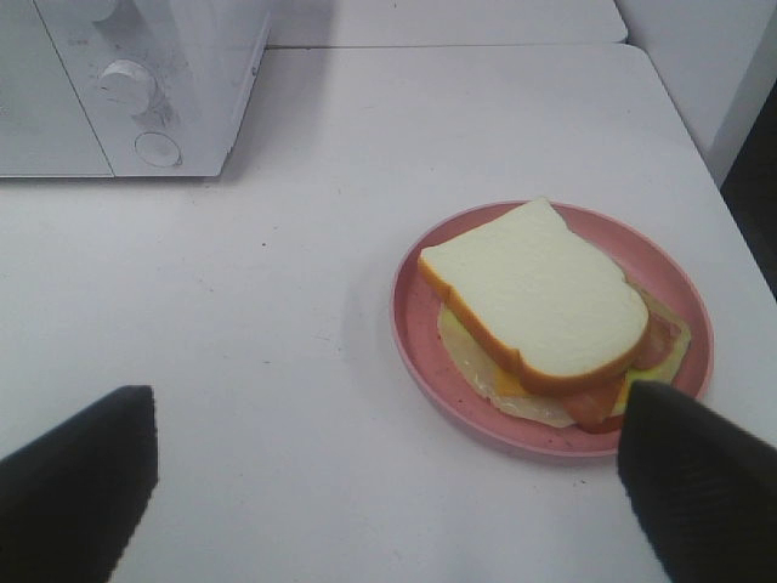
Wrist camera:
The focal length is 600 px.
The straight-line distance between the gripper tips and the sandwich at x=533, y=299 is 27.3 centimetres.
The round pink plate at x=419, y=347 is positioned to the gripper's right.
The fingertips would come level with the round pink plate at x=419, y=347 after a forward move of 26.7 centimetres.
